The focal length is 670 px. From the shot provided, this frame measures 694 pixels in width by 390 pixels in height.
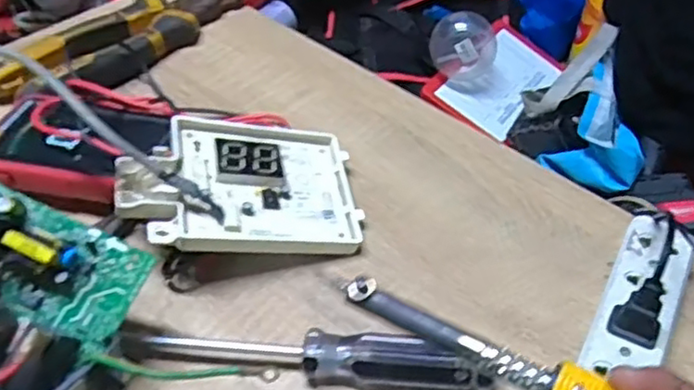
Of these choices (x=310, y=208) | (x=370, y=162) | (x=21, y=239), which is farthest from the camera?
(x=370, y=162)

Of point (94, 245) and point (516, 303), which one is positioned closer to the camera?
point (94, 245)

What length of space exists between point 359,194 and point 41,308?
200mm

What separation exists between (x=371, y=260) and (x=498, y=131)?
56.5cm

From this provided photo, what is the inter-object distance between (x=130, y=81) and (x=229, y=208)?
0.193 metres

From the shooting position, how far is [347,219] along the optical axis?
0.427m

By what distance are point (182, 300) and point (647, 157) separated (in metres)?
0.634

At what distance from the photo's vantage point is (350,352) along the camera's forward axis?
0.350m

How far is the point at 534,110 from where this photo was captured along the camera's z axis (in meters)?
0.856

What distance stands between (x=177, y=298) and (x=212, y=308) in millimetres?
21

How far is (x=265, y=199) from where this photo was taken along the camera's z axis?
1.361ft

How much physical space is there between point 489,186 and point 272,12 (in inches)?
29.80

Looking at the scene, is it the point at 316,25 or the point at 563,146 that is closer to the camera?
the point at 563,146

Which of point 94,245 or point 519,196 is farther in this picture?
point 519,196

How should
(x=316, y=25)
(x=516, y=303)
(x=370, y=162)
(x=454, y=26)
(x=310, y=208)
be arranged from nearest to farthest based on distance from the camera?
(x=516, y=303) < (x=310, y=208) < (x=370, y=162) < (x=454, y=26) < (x=316, y=25)

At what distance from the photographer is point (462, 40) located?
89.5 centimetres

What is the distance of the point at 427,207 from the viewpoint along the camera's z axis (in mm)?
445

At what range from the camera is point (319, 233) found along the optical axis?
416 mm

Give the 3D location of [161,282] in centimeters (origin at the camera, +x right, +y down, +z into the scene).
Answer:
(-10.6, 5.2, 41.1)

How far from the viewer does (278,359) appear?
0.365 metres

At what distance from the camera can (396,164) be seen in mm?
473

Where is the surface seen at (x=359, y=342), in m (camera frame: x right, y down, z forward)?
(0.007, 0.078, 0.351)

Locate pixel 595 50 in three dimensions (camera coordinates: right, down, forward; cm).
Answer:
(31.5, -18.4, 81.8)
